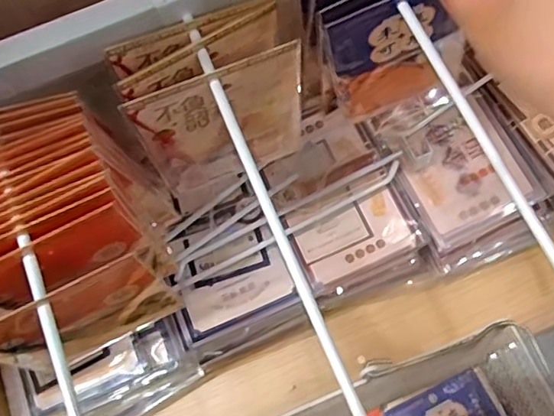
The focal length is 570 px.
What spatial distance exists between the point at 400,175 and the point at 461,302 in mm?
154

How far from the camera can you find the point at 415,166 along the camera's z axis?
54.7cm

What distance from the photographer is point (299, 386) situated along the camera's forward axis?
0.565m

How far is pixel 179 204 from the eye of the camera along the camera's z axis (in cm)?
55.4

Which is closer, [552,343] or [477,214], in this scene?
[477,214]

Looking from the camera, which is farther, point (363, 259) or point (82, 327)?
point (363, 259)

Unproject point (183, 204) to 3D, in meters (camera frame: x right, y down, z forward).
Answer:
(-0.091, -0.003, 0.556)

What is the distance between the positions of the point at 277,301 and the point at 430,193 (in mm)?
179

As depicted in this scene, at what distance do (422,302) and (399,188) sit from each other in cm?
13.0

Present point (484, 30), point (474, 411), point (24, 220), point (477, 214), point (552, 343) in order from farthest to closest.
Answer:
point (552, 343), point (477, 214), point (474, 411), point (24, 220), point (484, 30)

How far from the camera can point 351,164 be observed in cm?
56.2

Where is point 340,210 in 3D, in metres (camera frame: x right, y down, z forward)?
(0.061, 0.003, 0.547)

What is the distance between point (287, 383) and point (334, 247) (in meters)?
0.149

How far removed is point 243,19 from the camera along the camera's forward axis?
0.318 m

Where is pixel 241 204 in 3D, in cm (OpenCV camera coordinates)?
(-3.5, -0.3, 55.4)

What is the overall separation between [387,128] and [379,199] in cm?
7.5

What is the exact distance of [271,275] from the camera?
0.527 metres

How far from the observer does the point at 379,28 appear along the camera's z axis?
13.19 inches

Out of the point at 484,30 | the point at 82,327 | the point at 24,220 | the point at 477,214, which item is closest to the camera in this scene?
the point at 484,30

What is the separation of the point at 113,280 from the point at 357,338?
33.9 centimetres

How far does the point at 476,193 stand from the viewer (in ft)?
1.753

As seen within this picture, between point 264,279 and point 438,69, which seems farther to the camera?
point 264,279

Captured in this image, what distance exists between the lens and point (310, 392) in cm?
55.8
